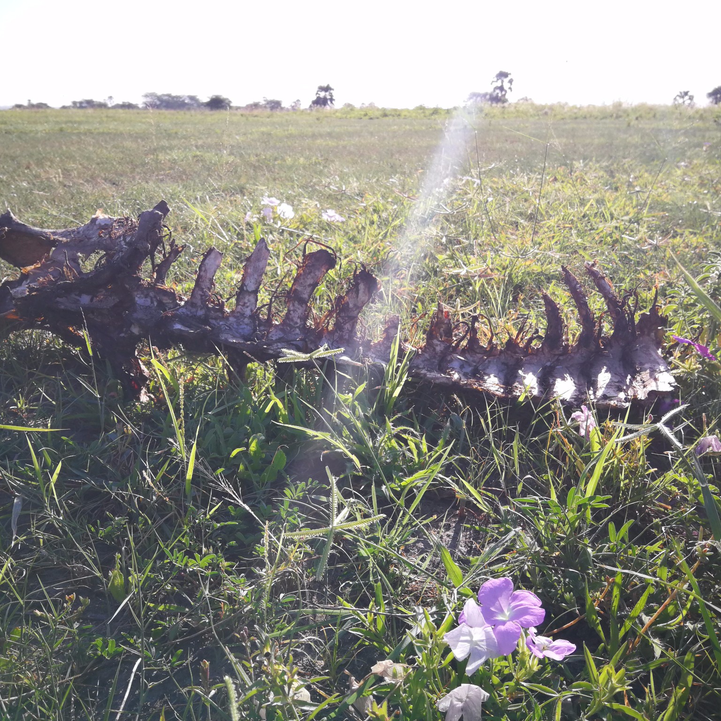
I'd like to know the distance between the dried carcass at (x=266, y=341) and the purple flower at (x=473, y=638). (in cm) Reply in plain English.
The vector from the dried carcass at (x=266, y=341) to the purple flower at (x=473, y=638) has a length of 52.1 cm.
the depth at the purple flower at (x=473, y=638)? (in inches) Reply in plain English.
The estimated depth of the purple flower at (x=473, y=638) from the camera is 22.3 in.
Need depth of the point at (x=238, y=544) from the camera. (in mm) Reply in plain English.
In this image, the depth of the point at (x=238, y=544) is roughly 773 mm.
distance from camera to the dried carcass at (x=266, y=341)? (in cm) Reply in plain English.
The z-distance from the camera to the dried carcass at (x=266, y=341) is 95.0 cm.
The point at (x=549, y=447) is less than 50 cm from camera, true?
No.
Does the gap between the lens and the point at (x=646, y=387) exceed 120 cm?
No.
